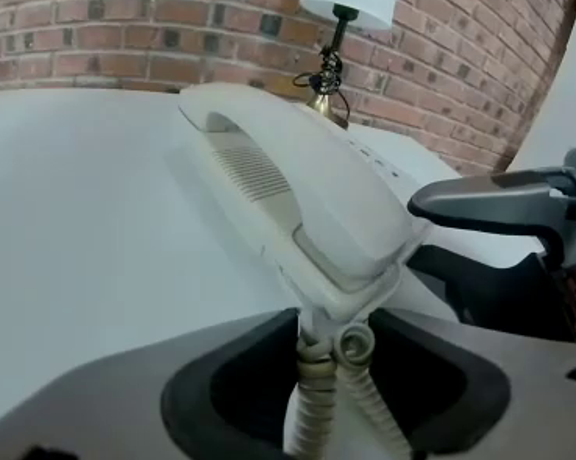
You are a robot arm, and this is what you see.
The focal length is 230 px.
The surface at <347, 61> is how far from the camera, in m? Round it. Format: JSON
=> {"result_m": 0.43}
Give me the depth of the surface at <119, 91>. In m, please. Round it. Format: JSON
=> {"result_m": 0.39}
The surface at <156, 197> — depth, in m? Round it. Format: JSON
=> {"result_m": 0.20}
The surface at <175, 39> closer than 0.65 metres to the lens? Format: JSON
=> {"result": true}
Is the surface at <440, 290> at less than 0.081 metres from the camera? Format: JSON
=> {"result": false}
Of the surface at <489, 283> and the surface at <444, 19>, which sits deeper in the scene? Format: JSON
=> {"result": "surface at <444, 19>"}
Estimate, in the real 3D scene, the distance from the surface at <440, 290> to the surface at <489, 283>. In m, please. Round it. Format: JSON
=> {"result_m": 0.03}
How far would I have to move to get from the surface at <119, 91> to the surface at <175, 39> in a straight line, in m? Round it. Format: JSON
=> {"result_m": 0.16}
